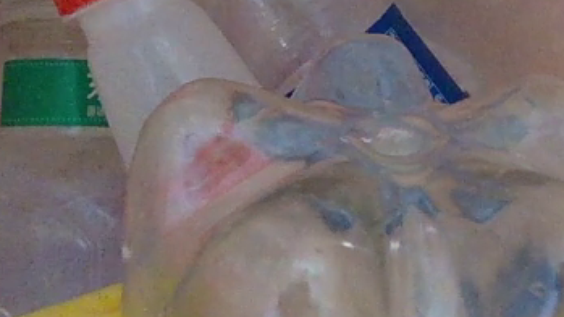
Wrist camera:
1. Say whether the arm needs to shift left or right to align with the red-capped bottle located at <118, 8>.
left
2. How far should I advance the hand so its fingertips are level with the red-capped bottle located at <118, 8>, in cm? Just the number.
6.8
